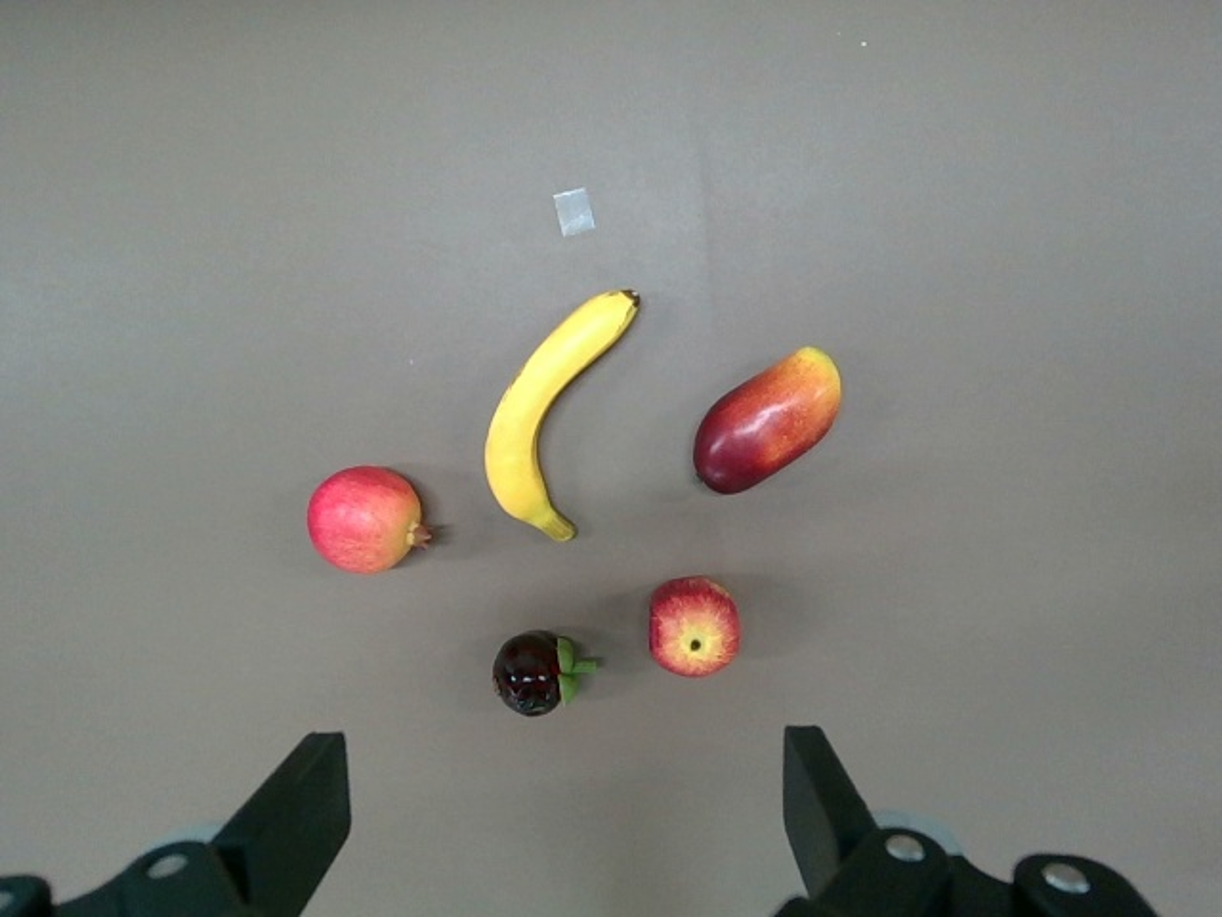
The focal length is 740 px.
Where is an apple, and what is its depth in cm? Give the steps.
Pixel: (694, 612)
Edges: (695, 577), (695, 675)
Apparent size = 675 - 577 = 98 px
True size ~ 6.9 cm
Distance from the camera = focal length * true size / apparent size = 740 * 6.9 / 98 = 52.1 cm
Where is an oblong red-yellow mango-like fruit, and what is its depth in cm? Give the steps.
Pixel: (770, 421)
Edges: (696, 468), (839, 377)
Apparent size = sqrt((839 - 696)**2 + (468 - 377)**2) = 169 px
True size ~ 11.5 cm
Distance from the camera = focal length * true size / apparent size = 740 * 11.5 / 169 = 50.4 cm
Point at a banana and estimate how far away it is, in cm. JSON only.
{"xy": [604, 316], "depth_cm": 51.0}
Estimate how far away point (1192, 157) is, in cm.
50.6
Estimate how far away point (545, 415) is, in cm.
53.2
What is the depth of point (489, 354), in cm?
55.0
